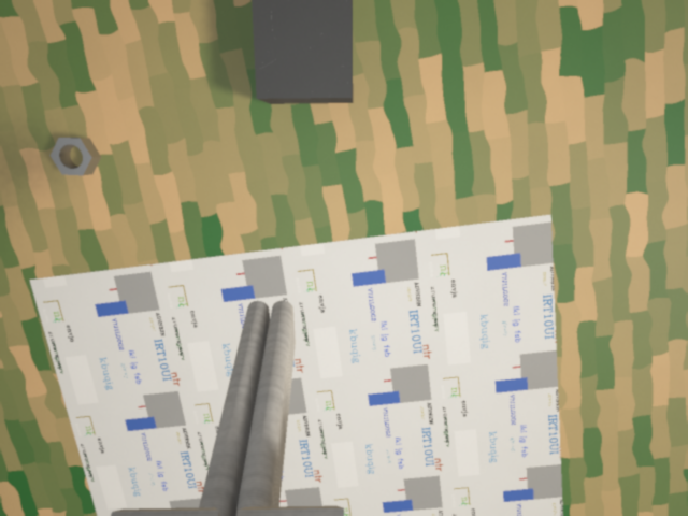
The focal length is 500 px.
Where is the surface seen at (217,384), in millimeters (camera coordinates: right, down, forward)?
(-76, 76, 299)

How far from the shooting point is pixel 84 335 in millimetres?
294

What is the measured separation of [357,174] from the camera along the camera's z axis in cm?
26.8

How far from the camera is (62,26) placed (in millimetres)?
255

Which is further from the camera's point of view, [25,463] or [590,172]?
[25,463]

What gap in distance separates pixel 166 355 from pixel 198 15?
18.9 cm

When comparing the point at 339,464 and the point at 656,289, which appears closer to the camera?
the point at 656,289

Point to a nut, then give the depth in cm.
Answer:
(66, 160), 26.6 cm

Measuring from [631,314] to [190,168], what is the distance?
25.9 cm

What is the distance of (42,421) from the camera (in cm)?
30.9

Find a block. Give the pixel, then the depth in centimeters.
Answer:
(303, 51), 22.2 centimeters

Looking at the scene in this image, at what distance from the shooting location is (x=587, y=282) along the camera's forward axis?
277 millimetres

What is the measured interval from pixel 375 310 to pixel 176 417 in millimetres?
140

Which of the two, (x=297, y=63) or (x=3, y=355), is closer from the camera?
(x=297, y=63)

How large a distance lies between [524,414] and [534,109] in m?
0.175

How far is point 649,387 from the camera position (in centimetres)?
29.0

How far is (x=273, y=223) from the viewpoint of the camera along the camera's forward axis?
0.903ft

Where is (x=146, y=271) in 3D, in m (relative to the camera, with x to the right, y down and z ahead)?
(-0.113, 0.008, 0.284)

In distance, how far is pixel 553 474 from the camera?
305mm
